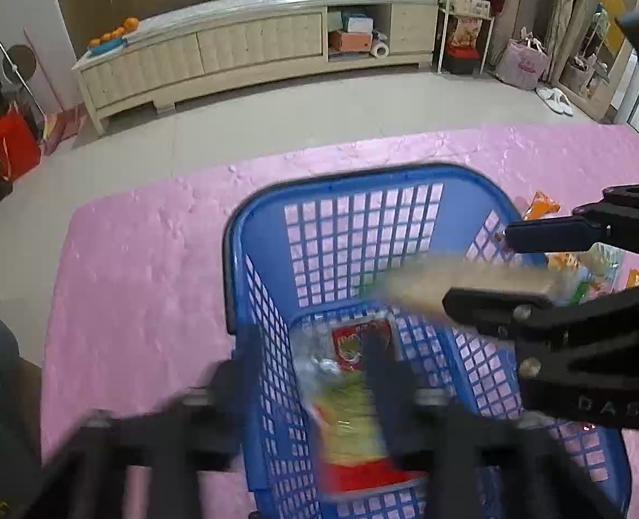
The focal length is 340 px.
When point (164, 72) and the yellow-and-red snack bag @ (353, 437) are compared by camera distance, the farther is point (164, 72).
The distance between the lens and point (123, 60) is 105 centimeters.
Point (298, 137) has a depth from the camera of 117 centimeters.
The distance between the lens and point (198, 448) is 7 centimeters.
Looking through the camera, point (512, 49) is about 133 centimeters away.
The camera's distance to point (369, 197) comes out to 21 centimeters.
